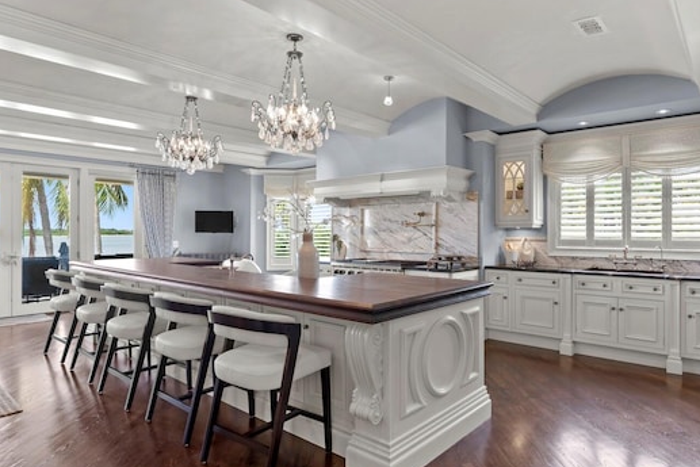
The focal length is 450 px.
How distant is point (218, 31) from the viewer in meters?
3.52

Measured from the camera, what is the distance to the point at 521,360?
4611 millimetres

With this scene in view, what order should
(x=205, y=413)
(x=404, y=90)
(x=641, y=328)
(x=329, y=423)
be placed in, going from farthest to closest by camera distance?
1. (x=404, y=90)
2. (x=641, y=328)
3. (x=205, y=413)
4. (x=329, y=423)

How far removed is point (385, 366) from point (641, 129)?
4.37 meters

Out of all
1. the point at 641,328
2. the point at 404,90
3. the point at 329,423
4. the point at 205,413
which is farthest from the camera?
the point at 404,90

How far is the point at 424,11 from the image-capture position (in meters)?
2.98

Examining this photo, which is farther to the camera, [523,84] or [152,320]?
[523,84]

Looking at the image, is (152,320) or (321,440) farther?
(152,320)

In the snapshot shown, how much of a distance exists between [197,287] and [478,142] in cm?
396

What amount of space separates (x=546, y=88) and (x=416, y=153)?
5.66 ft

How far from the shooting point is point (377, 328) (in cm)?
239

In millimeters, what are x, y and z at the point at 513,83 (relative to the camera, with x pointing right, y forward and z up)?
(1628, 4326, 1489)

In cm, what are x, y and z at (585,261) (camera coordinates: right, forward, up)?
(291, 532, -35)

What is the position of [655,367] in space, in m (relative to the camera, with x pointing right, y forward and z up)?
(3.06, 4.27, -1.34)

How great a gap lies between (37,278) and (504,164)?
7.33 metres

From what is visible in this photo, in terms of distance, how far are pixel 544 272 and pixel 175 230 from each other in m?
6.78

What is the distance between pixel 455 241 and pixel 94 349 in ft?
14.5

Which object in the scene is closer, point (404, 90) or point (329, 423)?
point (329, 423)

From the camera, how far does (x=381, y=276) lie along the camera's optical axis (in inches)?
140

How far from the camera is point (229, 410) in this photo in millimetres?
3421

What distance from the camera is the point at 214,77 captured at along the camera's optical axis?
162 inches

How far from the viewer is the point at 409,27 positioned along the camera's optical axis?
3111mm

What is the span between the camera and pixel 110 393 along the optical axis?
389cm
